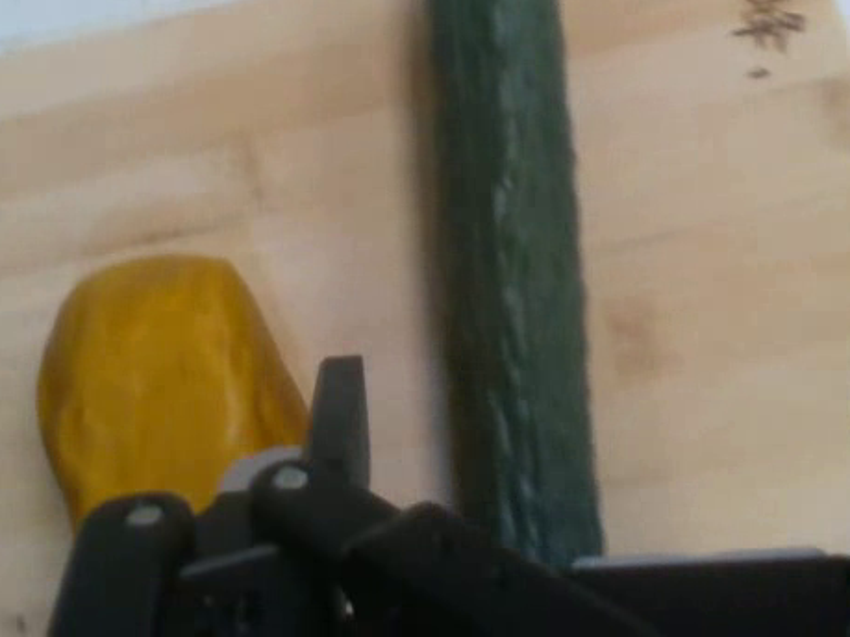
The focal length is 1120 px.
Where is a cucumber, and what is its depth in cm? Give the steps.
Pixel: (502, 174)
Endpoints: (437, 205), (576, 195)
Size in pixels = √((576 - 437)² + (205 - 195)²) = 139 px
Real size ≈ 3.7 cm
Depth = focal length · real size / size in pixels = 1120 · 3.7 / 139 = 29.8 cm
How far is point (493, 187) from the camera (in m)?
0.287
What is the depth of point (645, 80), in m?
0.330
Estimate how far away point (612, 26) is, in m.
0.336
